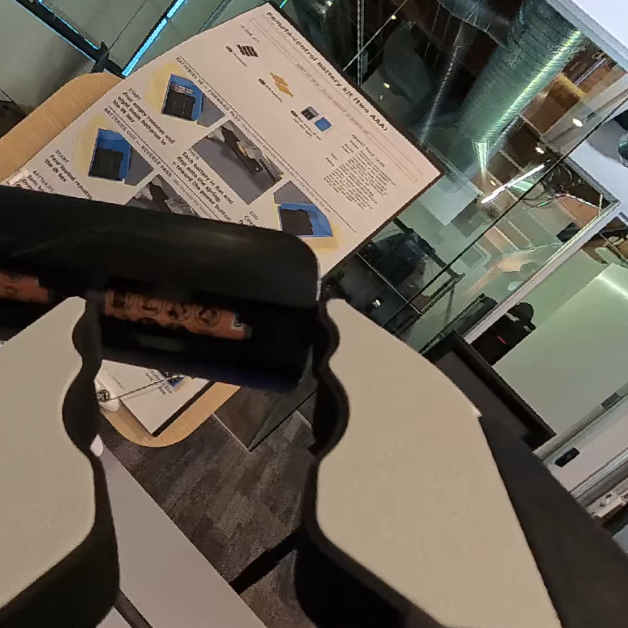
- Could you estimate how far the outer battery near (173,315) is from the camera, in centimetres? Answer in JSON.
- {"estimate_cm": 13.6}
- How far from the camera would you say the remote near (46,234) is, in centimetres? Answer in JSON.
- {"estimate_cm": 12.9}
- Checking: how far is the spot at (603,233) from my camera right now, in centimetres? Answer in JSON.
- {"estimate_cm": 402.9}
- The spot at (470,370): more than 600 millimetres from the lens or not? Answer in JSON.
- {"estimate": true}
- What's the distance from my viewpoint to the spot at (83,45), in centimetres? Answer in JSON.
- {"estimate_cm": 450.0}
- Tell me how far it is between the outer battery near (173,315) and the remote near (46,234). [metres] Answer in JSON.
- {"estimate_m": 0.036}
